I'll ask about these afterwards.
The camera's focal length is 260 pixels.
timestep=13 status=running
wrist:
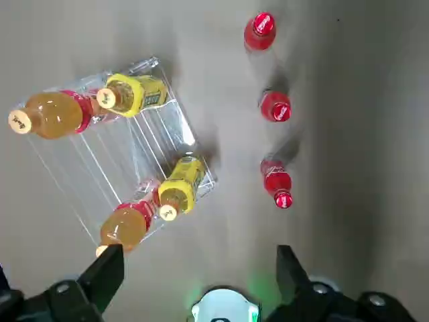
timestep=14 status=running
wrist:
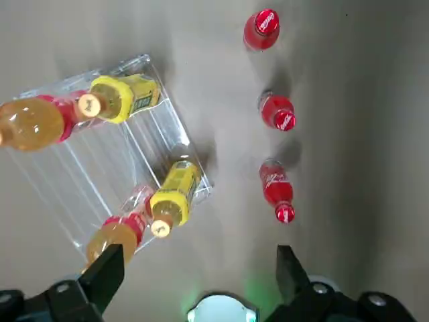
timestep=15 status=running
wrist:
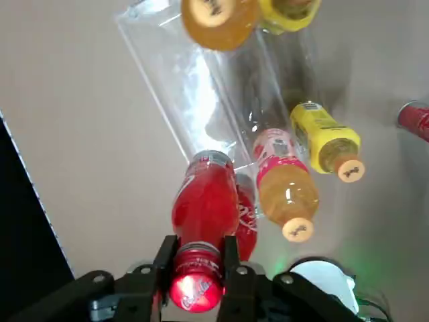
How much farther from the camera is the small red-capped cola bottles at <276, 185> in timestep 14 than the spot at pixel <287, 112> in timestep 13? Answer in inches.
2.7 inches.

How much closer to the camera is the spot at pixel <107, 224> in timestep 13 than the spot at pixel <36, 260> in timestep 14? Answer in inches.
12.2 inches.

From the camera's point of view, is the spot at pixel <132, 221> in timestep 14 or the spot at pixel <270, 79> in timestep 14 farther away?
The spot at pixel <270, 79> in timestep 14.

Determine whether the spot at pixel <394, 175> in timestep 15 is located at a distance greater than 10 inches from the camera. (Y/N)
Y.

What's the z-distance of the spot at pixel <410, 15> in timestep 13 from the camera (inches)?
Roughly 19.1 inches.

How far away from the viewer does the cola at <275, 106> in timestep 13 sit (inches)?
Roughly 15.3 inches.

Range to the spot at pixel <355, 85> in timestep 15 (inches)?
Roughly 18.0 inches.

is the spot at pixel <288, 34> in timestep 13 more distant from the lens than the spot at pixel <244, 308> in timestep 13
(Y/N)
N.

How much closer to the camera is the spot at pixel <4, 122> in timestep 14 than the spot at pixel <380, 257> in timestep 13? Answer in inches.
14.5 inches.

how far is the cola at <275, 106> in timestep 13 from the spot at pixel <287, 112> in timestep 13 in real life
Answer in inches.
Roughly 0.8 inches.

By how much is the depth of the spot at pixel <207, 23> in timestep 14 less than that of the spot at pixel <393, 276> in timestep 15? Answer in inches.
6.3 inches.

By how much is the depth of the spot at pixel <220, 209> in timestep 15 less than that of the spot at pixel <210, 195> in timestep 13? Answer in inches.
18.5 inches.

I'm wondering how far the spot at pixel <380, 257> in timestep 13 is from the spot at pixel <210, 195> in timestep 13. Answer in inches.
Roughly 18.0 inches.

